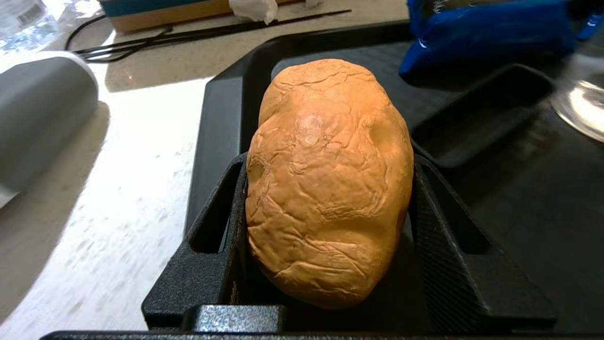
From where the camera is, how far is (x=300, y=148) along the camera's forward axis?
0.282 ft

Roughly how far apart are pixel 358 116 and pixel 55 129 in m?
0.206

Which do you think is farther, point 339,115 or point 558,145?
point 558,145

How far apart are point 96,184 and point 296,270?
174mm

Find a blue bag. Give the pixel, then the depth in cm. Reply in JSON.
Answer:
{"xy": [485, 33], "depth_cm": 19.5}

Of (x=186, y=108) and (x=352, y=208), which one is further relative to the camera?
(x=186, y=108)

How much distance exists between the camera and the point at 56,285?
16.2cm

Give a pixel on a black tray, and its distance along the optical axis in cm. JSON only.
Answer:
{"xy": [226, 94], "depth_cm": 19.0}

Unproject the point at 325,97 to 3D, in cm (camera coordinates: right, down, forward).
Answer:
(0.7, -2.2, 9.3)

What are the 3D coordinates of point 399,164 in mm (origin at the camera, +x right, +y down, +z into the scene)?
(28, -2, 89)

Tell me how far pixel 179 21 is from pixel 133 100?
11.3cm

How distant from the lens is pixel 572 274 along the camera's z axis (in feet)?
0.448

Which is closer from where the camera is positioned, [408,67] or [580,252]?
[580,252]

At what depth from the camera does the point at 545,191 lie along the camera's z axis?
0.160m

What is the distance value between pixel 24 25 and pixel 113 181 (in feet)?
0.749

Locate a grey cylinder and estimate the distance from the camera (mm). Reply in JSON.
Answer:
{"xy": [42, 113], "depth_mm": 189}

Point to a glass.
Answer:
(583, 104)

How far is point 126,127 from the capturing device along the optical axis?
223 mm

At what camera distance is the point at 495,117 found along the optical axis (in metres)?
0.187

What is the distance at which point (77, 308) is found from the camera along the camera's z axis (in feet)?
0.507

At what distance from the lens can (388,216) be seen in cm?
8.4
